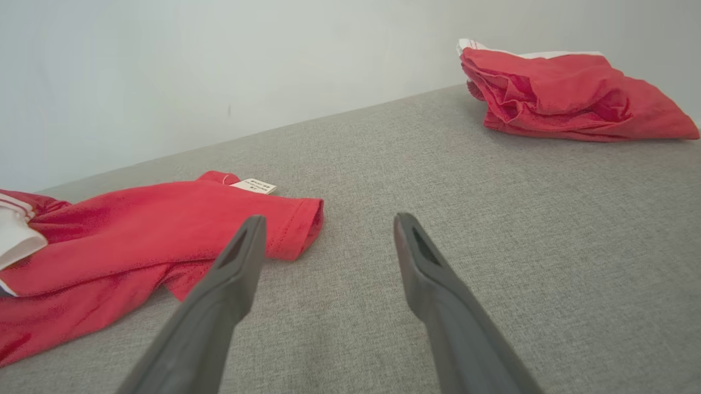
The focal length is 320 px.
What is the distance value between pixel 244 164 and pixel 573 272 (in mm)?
292

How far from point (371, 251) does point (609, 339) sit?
0.406ft

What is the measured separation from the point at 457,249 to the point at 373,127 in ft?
0.663

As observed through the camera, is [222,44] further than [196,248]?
Yes

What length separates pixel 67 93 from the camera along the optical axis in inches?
20.65

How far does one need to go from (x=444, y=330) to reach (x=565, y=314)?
0.120m

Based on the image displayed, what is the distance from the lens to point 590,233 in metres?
0.188

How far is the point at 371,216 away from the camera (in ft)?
0.745

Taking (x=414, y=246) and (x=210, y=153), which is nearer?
(x=414, y=246)

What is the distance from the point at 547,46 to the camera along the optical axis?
0.595 m

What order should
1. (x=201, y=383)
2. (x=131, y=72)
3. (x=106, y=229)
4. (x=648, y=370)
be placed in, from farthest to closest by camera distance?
(x=131, y=72), (x=106, y=229), (x=648, y=370), (x=201, y=383)

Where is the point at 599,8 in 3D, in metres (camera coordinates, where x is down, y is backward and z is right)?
(-0.337, -0.576, 0.444)

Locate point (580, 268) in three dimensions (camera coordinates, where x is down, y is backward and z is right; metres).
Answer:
(0.039, -0.170, 0.124)

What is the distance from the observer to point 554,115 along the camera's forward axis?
0.255m

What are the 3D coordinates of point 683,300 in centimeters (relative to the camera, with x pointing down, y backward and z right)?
(5.0, -14.8, 16.1)

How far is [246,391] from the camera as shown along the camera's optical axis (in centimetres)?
14.5

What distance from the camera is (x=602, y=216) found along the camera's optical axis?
19.7 centimetres

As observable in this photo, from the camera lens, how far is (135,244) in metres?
0.193

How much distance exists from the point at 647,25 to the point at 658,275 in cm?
69.6

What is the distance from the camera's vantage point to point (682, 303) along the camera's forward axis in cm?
14.7

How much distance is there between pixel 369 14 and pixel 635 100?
1.342 ft

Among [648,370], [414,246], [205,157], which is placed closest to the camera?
[414,246]

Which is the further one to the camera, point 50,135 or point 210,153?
point 50,135
